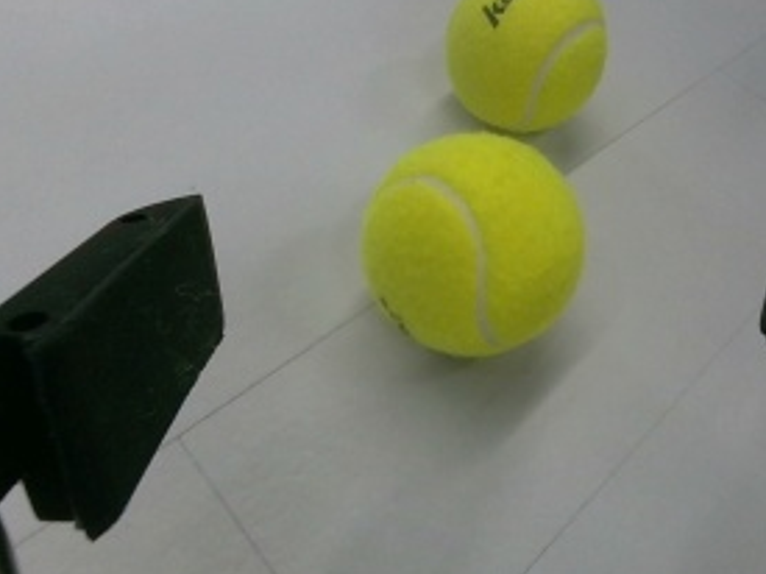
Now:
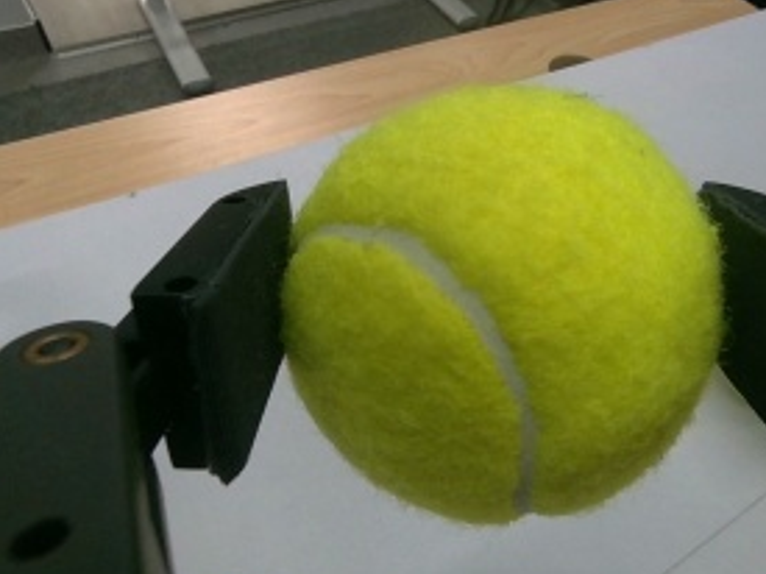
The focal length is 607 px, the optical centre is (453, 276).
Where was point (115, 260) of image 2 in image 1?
out of view
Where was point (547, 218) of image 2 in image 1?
moved
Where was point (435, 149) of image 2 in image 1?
moved
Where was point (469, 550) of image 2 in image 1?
hidden
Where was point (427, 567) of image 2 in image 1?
hidden
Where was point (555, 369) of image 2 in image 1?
moved
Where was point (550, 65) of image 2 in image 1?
out of view
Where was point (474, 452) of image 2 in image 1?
moved
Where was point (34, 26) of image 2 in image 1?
out of view
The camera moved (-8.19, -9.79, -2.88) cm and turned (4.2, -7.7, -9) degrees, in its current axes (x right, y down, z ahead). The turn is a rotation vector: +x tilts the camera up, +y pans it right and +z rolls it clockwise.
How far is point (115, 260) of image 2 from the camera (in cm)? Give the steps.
Match in image 1: out of view, so can't triangulate
Depth by eye ≈ 30.8 cm
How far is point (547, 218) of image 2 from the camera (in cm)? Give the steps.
Match in image 1: it moved, so can't triangulate
Depth by eye ≈ 7.8 cm
